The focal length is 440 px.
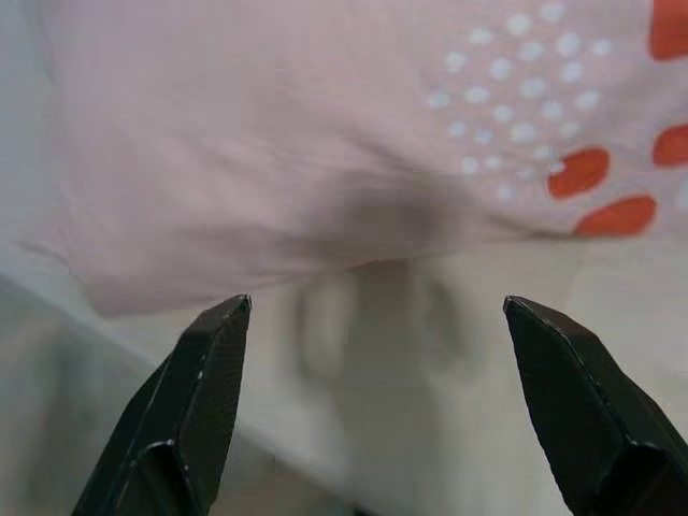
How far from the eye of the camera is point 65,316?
29.1 cm

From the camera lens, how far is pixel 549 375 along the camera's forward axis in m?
0.089

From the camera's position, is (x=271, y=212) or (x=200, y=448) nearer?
(x=200, y=448)

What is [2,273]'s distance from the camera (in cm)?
30.1

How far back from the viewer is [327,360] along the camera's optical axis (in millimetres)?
241

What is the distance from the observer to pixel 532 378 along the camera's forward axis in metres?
0.097

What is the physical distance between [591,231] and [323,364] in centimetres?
15.9

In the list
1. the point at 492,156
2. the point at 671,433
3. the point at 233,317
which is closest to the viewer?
the point at 671,433

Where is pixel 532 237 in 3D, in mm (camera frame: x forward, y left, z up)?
(234, -101, 9)

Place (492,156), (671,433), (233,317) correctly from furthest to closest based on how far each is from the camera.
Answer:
1. (492,156)
2. (233,317)
3. (671,433)

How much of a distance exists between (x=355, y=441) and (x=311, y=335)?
60 millimetres

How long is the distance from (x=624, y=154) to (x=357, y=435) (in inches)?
7.40

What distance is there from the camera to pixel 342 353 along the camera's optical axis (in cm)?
24.1

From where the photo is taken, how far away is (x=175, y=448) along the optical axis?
0.219 ft

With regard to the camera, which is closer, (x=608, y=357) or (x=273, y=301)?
(x=608, y=357)

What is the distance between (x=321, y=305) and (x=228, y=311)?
15.0 centimetres

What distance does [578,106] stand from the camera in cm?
16.9

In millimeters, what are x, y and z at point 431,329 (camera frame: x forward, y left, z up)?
(236, -47, -41)

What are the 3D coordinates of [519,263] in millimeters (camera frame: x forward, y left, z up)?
(234, -94, -6)

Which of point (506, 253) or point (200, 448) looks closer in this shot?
point (200, 448)

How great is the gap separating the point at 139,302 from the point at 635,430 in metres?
0.256

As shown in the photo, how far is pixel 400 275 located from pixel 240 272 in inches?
3.50

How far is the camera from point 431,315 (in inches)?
9.33
